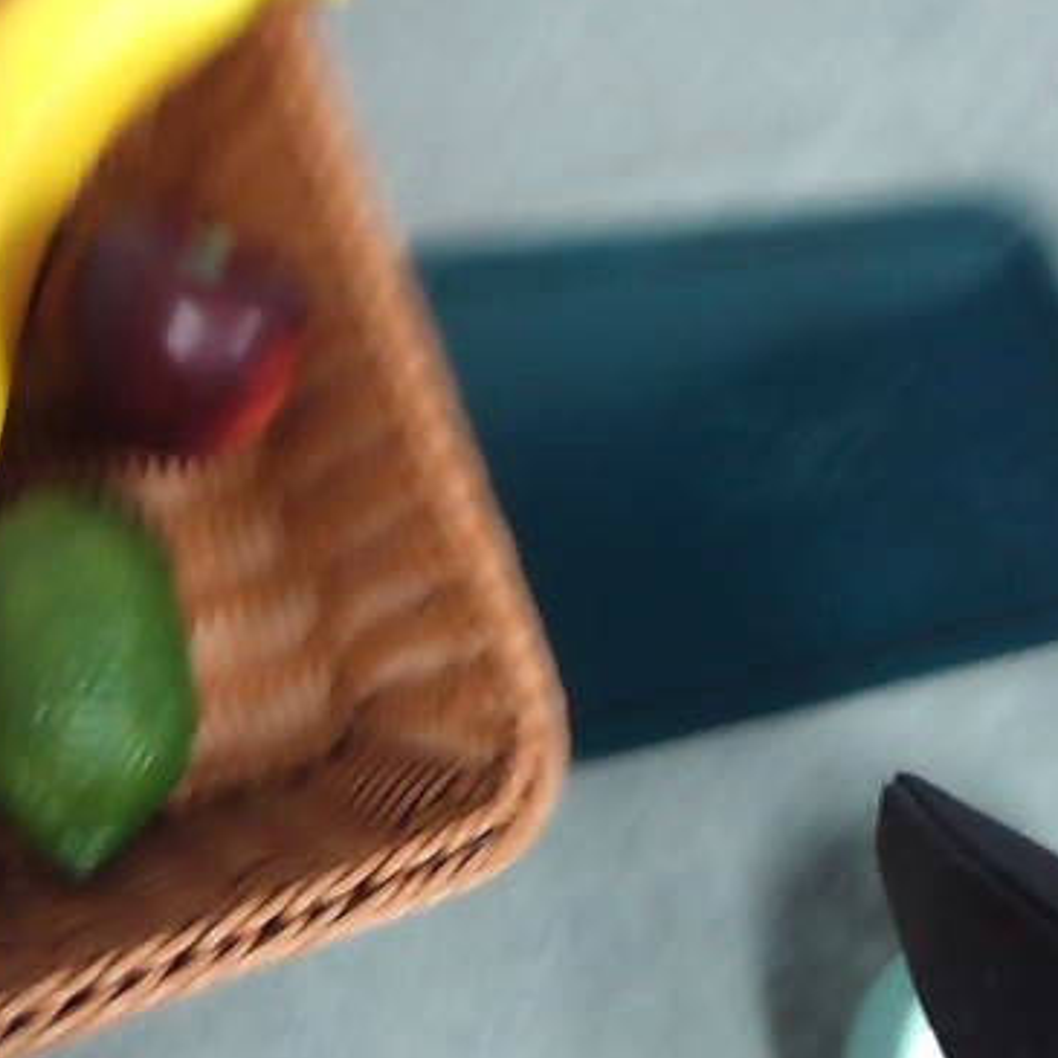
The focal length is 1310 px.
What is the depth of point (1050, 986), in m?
0.094
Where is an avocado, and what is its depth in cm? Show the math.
Location: (68, 671)
Opposite edges: (49, 488), (92, 874)
Span in pixels = √((92 - 49)² + (874 - 488)²) = 388 px
True span ≈ 8.5 cm
Depth = focal length · true span / span in pixels = 1310 · 8.5 / 388 = 28.7 cm
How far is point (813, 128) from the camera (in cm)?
47.9
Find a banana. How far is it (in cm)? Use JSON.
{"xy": [4, 155], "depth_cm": 31.9}
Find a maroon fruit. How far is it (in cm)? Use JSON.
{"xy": [178, 328], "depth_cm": 30.2}
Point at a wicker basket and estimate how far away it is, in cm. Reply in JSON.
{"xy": [407, 676], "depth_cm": 33.1}
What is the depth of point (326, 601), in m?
0.351
